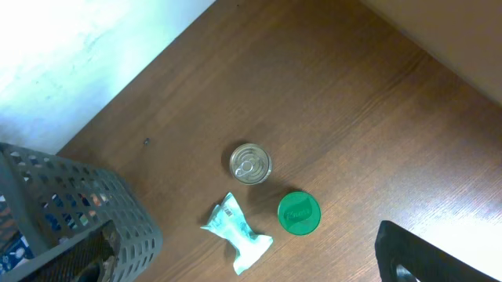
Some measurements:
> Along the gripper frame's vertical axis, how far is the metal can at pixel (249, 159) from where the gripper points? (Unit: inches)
Down by 6.2 in.
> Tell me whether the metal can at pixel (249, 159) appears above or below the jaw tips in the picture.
Above.
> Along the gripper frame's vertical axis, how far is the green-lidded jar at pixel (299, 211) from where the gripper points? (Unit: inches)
Down by 7.4 in.
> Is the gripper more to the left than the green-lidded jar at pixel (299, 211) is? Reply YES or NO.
YES.
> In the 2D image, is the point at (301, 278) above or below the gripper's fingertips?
Below.
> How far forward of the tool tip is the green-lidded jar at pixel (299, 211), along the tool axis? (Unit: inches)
9.3 in.
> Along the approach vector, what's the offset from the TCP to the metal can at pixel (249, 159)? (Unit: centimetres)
34.3 cm.
